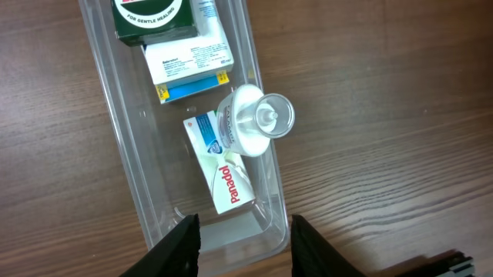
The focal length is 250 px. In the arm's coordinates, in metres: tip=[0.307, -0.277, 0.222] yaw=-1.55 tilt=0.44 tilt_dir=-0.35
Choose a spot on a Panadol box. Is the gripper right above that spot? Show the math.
Panadol box: at (224, 173)
Where the gripper would land: (217, 159)
Gap right in the picture ≈ 0.009 m
Gap up in the picture ≈ -0.017 m
Picture right, in the arm's axes = (cos(yaw), sin(yaw)) = (cos(-1.55), sin(-1.55)) = (0.021, -1.000)
Picture up, in the arm's axes = (-sin(yaw), cos(yaw)) = (1.000, 0.021)
Move = gap right * picture right + gap up * picture up = 0.009 * (0.021, -1.000) + (-0.017) * (1.000, 0.021) = (-0.017, -0.009) m
New position = tip + move = (0.307, -0.277) + (-0.017, -0.009) = (0.290, -0.286) m
Distance to move = sqrt((-0.017)^2 + (-0.009)^2) = 0.019 m
Lined up (within 0.02 m)? 0.019 < 0.02, so yes
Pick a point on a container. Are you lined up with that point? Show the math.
Container: at (116, 131)
Where the gripper would land: (217, 159)
Gap right in the picture ≈ -0.086 m
Gap up in the picture ≈ 0.034 m
Picture right, in the arm's axes = (cos(yaw), sin(yaw)) = (cos(-1.55), sin(-1.55)) = (0.021, -1.000)
Picture up, in the arm's axes = (-sin(yaw), cos(yaw)) = (1.000, 0.021)
Move = gap right * picture right + gap up * picture up = -0.086 * (0.021, -1.000) + 0.034 * (1.000, 0.021) = (0.032, 0.087) m
New position = tip + move = (0.307, -0.277) + (0.032, 0.087) = (0.339, -0.190) m
Distance to move = sqrt(0.032^2 + 0.087^2) = 0.093 m
Lined up (within 0.02 m)? 0.093 >= 0.02, so no
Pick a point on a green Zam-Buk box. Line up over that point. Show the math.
Green Zam-Buk box: at (150, 16)
Where the gripper would land: (217, 159)
Gap right in the picture ≈ -0.059 m
Gap up in the picture ≈ 0.128 m
Picture right, in the arm's axes = (cos(yaw), sin(yaw)) = (cos(-1.55), sin(-1.55)) = (0.021, -1.000)
Picture up, in the arm's axes = (-sin(yaw), cos(yaw)) = (1.000, 0.021)
Move = gap right * picture right + gap up * picture up = -0.059 * (0.021, -1.000) + 0.128 * (1.000, 0.021) = (0.127, 0.062) m
New position = tip + move = (0.307, -0.277) + (0.127, 0.062) = (0.434, -0.215) m
Distance to move = sqrt(0.127^2 + 0.062^2) = 0.141 m
Lined up before moving (within 0.02 m)? 0.141 >= 0.02, so no
